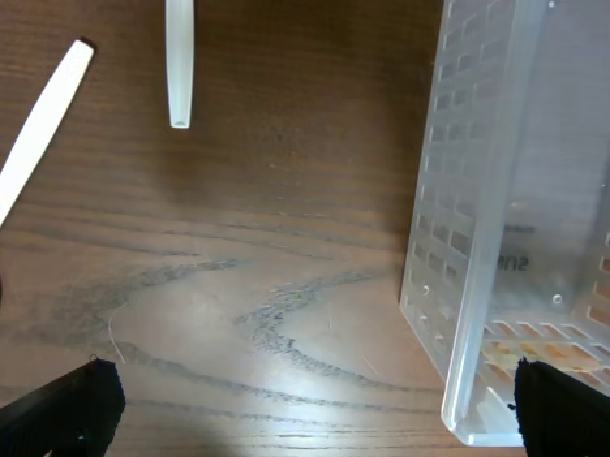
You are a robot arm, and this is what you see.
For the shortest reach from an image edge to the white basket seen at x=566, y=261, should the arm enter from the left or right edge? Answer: Right
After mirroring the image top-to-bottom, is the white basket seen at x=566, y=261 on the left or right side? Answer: Right
